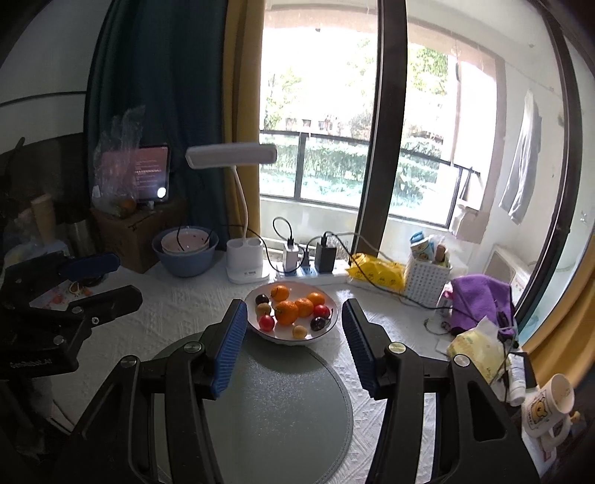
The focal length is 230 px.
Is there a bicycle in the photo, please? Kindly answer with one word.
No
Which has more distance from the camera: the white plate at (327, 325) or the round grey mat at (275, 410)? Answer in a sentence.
Out of the round grey mat at (275, 410) and the white plate at (327, 325), the one further from the camera is the white plate.
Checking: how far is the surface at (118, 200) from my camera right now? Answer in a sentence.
The camera sees the surface at (118, 200) at a depth of 45.1 centimeters.
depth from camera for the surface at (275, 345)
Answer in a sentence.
Seen from the camera, the surface at (275, 345) lies at a depth of 36.2 centimeters.
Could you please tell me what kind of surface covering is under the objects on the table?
The table is covered with a white, textured cloth.
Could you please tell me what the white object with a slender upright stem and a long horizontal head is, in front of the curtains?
It is a desk lamp.
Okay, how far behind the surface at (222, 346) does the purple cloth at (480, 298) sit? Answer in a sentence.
Depth-wise, the purple cloth at (480, 298) exceeds the surface at (222, 346) by 29.9 centimeters.
